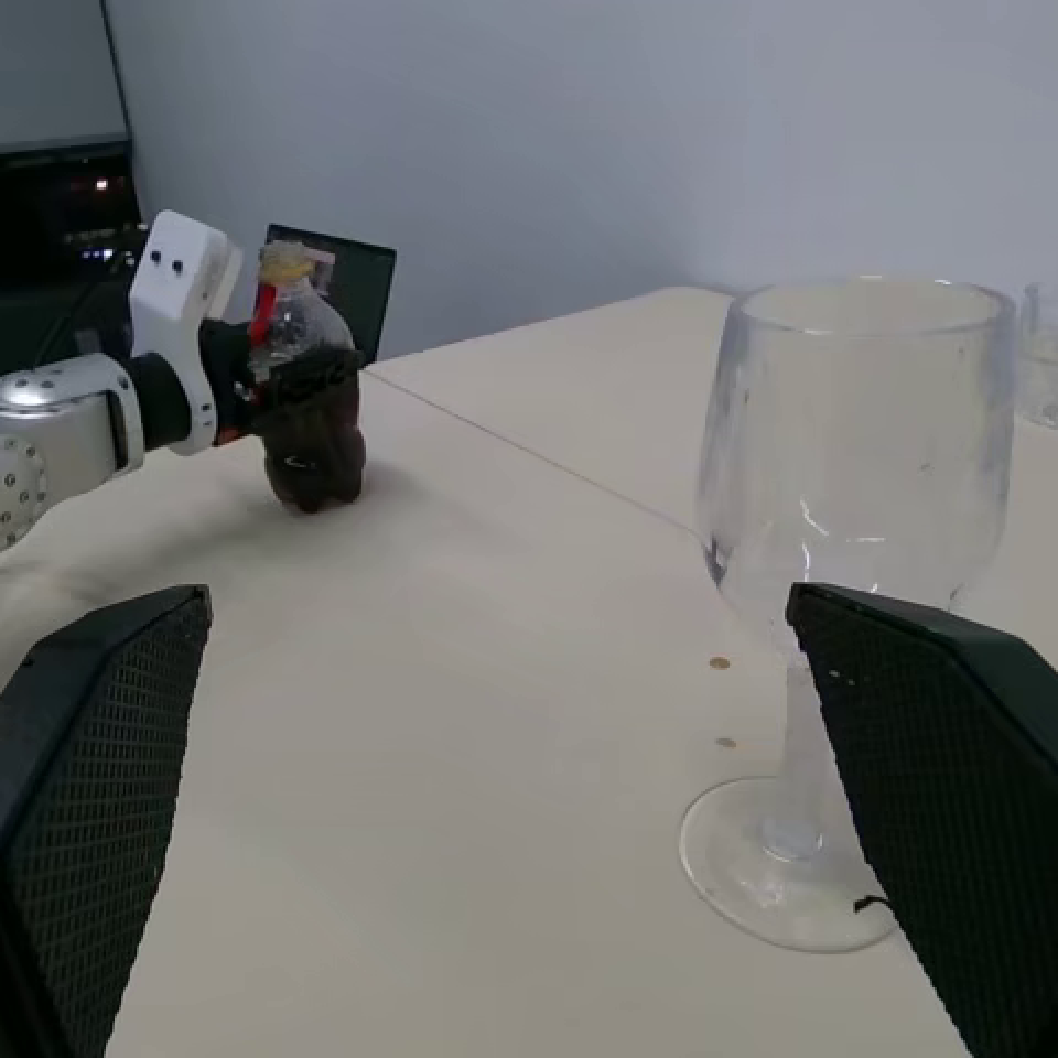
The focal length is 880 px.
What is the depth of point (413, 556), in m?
0.46
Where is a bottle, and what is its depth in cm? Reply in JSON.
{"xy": [303, 342], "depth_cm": 46.6}
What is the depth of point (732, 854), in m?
0.28
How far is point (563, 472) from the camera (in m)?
0.54
